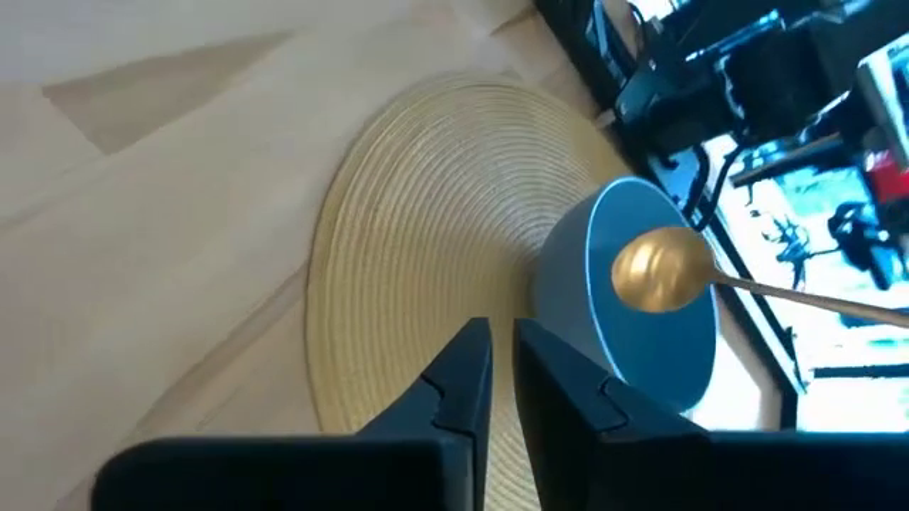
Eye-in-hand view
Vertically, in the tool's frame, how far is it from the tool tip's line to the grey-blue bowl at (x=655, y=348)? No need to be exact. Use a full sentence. In the eye-in-hand camera, the up/down gap between the gripper's aim and the grey-blue bowl is 110 mm down.
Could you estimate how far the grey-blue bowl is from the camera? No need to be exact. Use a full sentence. The estimated depth of the grey-blue bowl from the camera is 308 mm.
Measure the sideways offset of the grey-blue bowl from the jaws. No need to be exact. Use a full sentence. For the fingers to line up with the grey-blue bowl, the hand should shift 118 mm to the right.
